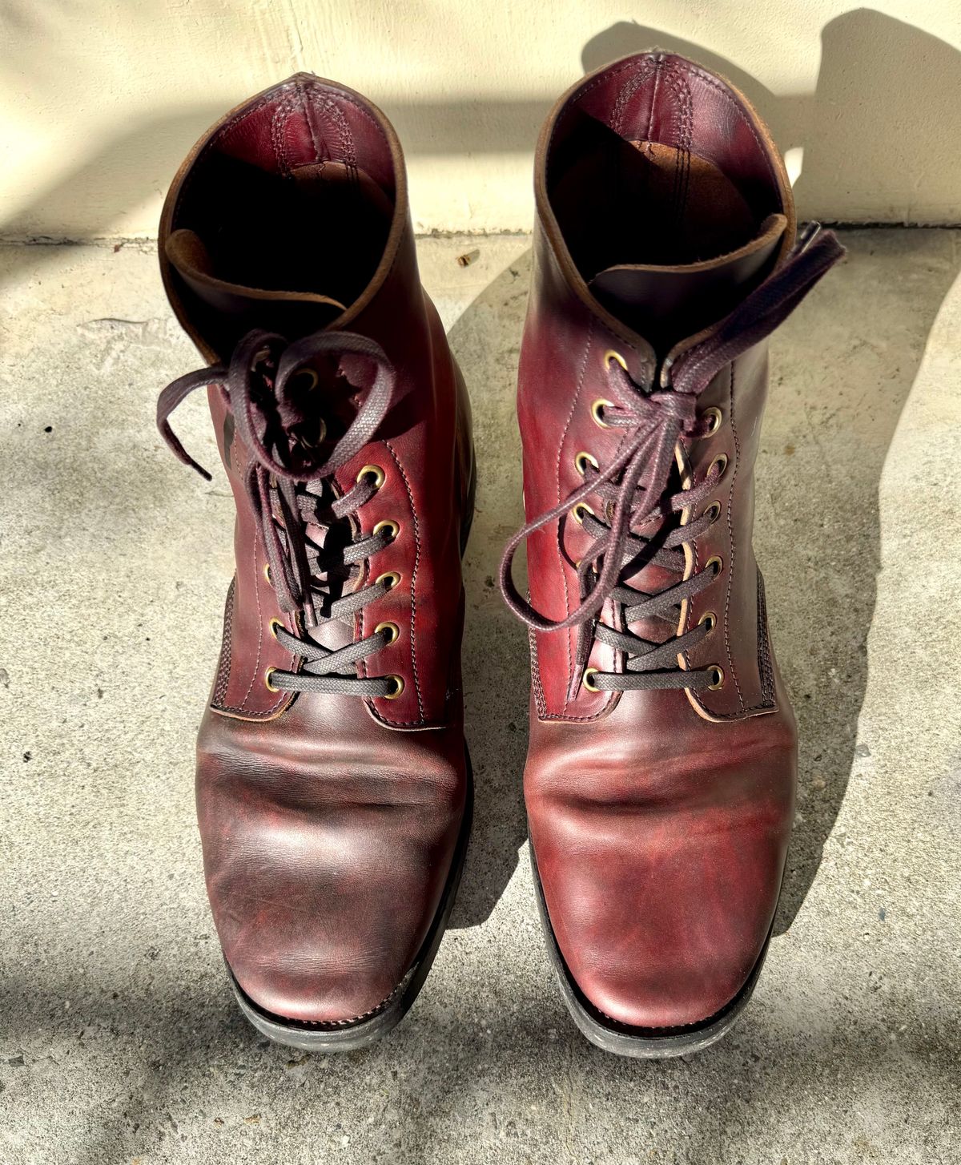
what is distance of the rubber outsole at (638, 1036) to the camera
47.5 cm
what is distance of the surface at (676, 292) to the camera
42.5 cm
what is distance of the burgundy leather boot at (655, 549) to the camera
48.2 cm
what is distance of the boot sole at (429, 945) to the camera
50.3 cm
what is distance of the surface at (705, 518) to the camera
48.1 cm
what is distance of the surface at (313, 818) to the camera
49.7 cm
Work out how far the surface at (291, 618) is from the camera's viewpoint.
49.8 cm
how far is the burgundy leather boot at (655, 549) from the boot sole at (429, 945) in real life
18.0 cm
